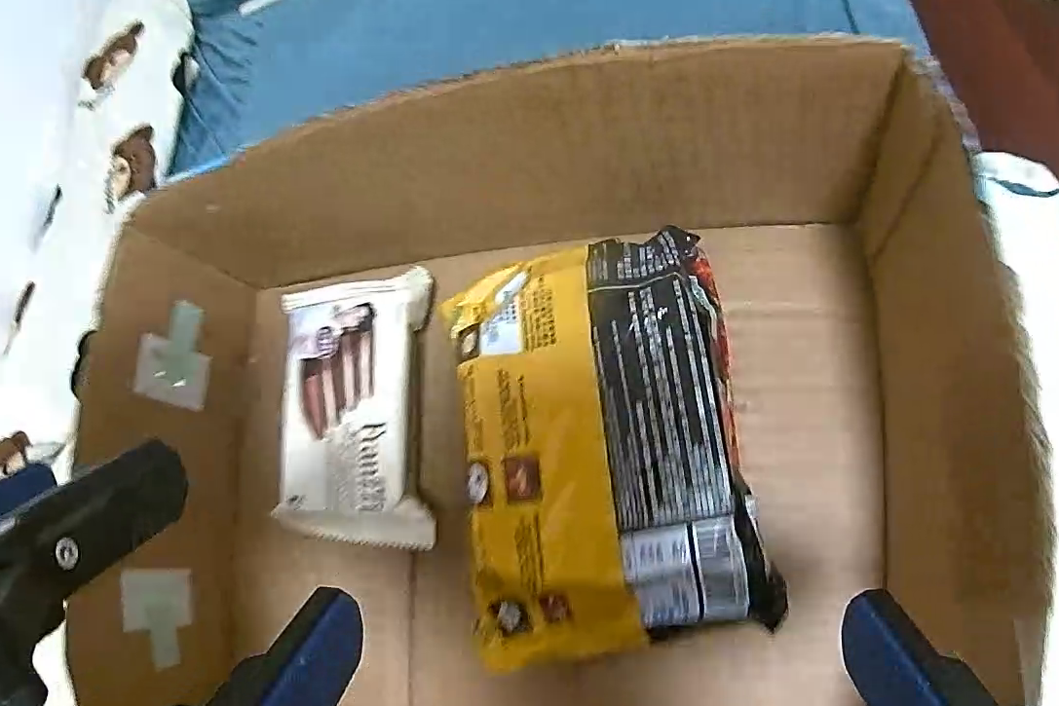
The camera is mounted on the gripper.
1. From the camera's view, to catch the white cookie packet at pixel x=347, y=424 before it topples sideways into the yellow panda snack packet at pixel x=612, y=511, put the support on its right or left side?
right
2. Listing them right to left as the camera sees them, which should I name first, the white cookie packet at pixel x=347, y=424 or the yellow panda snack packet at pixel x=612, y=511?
the yellow panda snack packet
